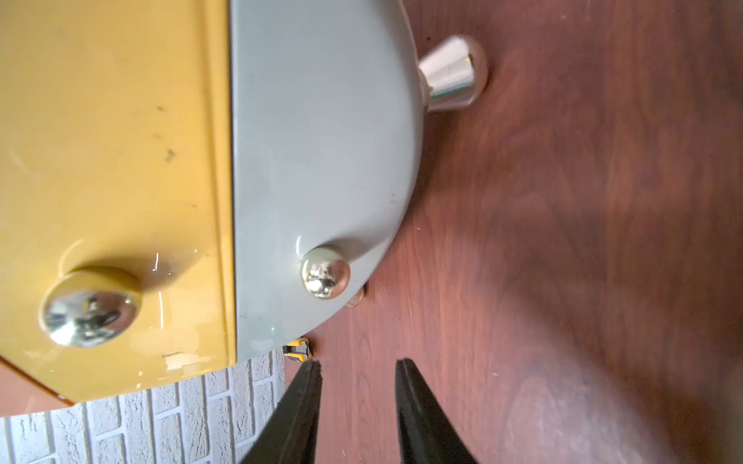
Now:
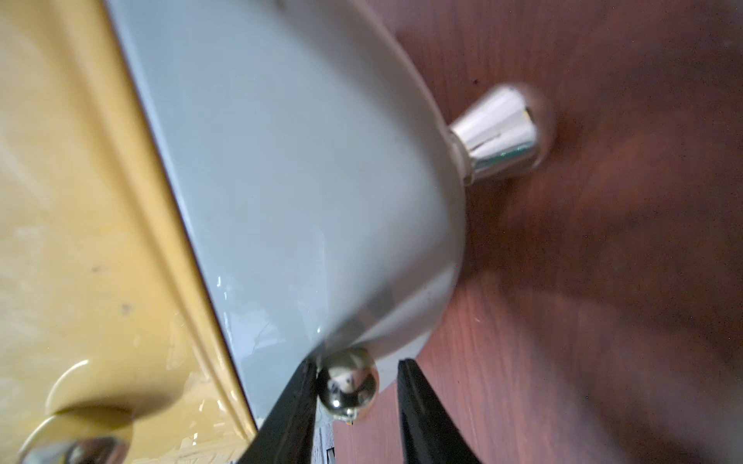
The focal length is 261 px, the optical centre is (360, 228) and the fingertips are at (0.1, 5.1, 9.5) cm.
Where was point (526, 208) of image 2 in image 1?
[461, 136]
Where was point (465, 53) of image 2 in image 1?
[423, 16]
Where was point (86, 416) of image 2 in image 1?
[104, 273]
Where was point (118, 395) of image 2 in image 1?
[134, 256]
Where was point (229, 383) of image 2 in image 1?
[227, 263]
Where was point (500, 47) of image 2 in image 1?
[447, 9]
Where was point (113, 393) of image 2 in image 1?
[131, 253]
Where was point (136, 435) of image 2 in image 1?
[144, 303]
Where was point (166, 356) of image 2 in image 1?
[187, 216]
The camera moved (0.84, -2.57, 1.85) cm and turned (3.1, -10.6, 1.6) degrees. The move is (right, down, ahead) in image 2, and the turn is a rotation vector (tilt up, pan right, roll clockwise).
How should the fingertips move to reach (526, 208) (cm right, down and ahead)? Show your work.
Same point in image 1: (461, 136)
Lens distortion: small, but non-square pixels can throw off triangulation
Depth ≈ 8.5 cm
Right of the camera = (x − centre x) × depth / focal length = (526 − 360) × 8.5 / 261 = 5.4 cm
Down from the camera = (y − centre y) × depth / focal length = (208 − 228) × 8.5 / 261 = -0.7 cm
Offset = (right, down, depth) − fingertips = (5.4, -0.7, 8.5) − (0.1, 5.1, 9.5) = (5.3, -5.8, -1.0) cm
Is that point where the fingertips would close? no
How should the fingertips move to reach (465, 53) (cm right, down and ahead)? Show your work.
Same point in image 1: (423, 16)
Lens distortion: small, but non-square pixels can throw off triangulation
Depth ≈ 10.4 cm
Right of the camera ≈ 4.2 cm
Down from the camera ≈ -6.5 cm
Offset = (right, down, depth) − fingertips = (4.2, -6.5, 10.4) − (0.1, 5.1, 9.5) = (4.1, -11.6, 0.9) cm
Is that point where the fingertips would close? no
